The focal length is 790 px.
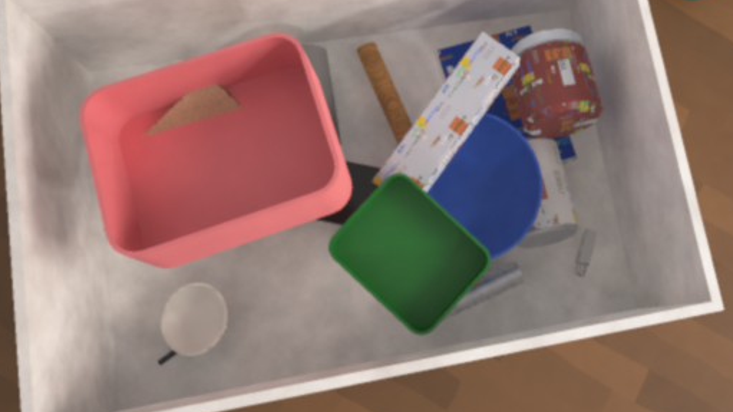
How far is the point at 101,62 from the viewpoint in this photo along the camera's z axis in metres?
0.94

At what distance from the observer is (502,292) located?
900 mm

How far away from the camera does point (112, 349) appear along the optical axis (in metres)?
0.91

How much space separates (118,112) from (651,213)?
0.54 meters

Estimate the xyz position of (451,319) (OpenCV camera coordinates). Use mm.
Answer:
(98, 129, 911)

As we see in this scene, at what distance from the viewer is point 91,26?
83.8 centimetres

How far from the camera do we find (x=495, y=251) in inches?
32.34

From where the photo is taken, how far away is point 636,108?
0.80 m

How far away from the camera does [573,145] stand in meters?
0.93

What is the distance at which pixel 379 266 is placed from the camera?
79.0 centimetres

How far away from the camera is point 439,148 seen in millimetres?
790

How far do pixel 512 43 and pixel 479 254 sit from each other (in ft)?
1.01

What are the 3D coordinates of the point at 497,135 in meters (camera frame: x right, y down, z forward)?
(0.142, -0.076, 0.851)

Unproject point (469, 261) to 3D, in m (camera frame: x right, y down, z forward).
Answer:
(0.103, 0.056, 0.784)

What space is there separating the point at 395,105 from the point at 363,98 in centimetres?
4.8
